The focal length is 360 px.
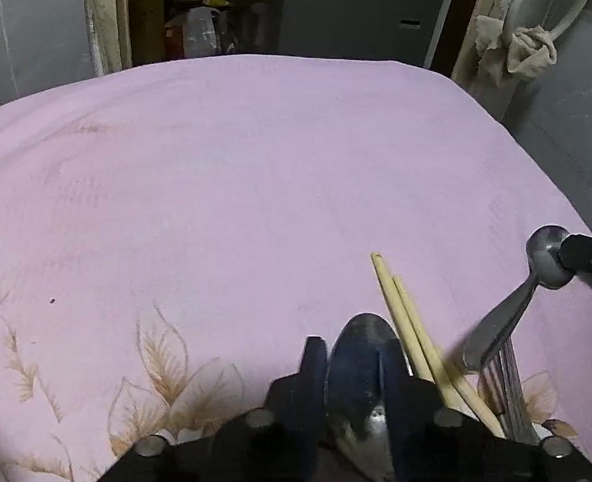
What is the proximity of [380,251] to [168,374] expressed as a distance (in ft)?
0.33

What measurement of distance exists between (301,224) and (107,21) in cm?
53.5

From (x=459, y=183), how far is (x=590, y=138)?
22.88 inches

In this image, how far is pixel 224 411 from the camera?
0.348ft

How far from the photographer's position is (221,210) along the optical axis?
6.38 inches

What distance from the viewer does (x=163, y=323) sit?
0.410ft

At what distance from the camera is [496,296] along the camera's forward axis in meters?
0.14

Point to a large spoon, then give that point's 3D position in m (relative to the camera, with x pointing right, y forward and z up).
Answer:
(359,348), at (0.020, 0.113, -0.035)

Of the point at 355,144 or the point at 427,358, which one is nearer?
the point at 427,358

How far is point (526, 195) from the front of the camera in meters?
0.20

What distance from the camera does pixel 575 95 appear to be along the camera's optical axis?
0.52 metres

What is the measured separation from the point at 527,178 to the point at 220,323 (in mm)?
219

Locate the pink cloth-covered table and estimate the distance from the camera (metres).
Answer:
(217, 176), 0.176 metres

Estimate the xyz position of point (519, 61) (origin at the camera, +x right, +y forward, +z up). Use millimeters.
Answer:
(381, 499, 329)

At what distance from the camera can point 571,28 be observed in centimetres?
47.2

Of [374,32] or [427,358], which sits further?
[374,32]

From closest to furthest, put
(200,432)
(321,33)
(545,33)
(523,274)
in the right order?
(200,432) → (523,274) → (545,33) → (321,33)

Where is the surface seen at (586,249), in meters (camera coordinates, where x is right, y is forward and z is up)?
(0.151, 0.146, -0.003)

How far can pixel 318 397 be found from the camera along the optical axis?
0.281ft
